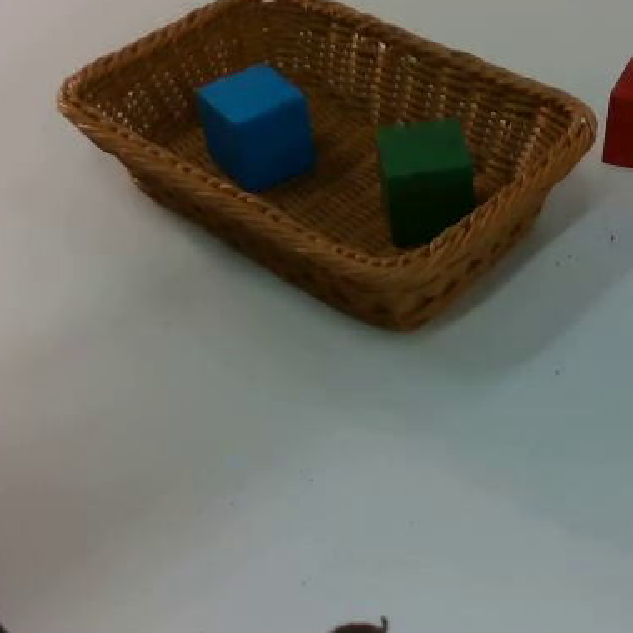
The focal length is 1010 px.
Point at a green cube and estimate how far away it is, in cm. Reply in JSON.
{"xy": [427, 167], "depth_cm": 55.7}
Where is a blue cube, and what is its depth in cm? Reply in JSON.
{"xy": [254, 112], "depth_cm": 60.1}
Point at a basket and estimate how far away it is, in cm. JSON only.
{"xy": [368, 75], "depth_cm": 67.1}
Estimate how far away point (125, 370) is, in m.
0.548
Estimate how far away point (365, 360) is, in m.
0.550
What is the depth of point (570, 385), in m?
0.533
